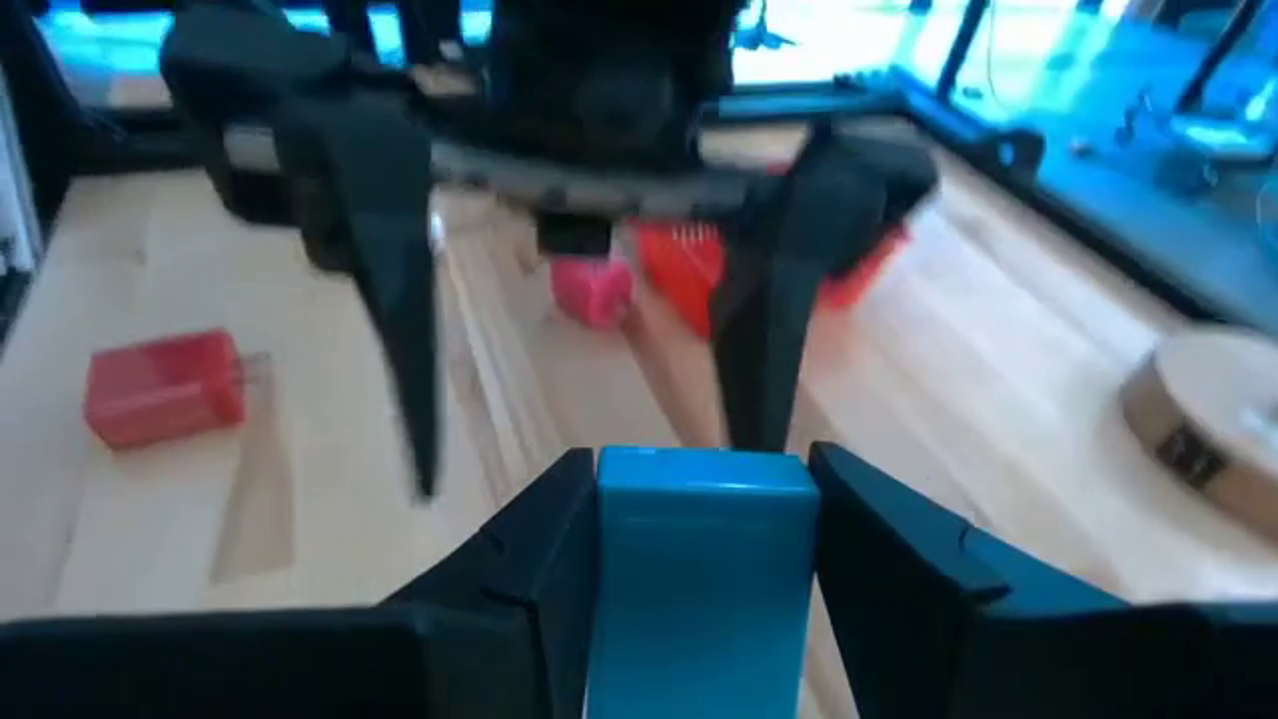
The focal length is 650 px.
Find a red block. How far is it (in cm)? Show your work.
Pixel: (166, 382)
Edges: (152, 340), (173, 438)
Apparent size = √((173 - 152)² + (438 - 340)²) = 100 px
Real size ≈ 4.9 cm
Distance = focal length · real size / apparent size = 650 · 4.9 / 100 = 31.9 cm
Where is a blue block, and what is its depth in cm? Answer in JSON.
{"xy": [707, 510], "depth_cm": 9.5}
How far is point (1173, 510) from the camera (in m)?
0.341
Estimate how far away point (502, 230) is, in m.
0.461
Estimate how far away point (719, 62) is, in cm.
16.4
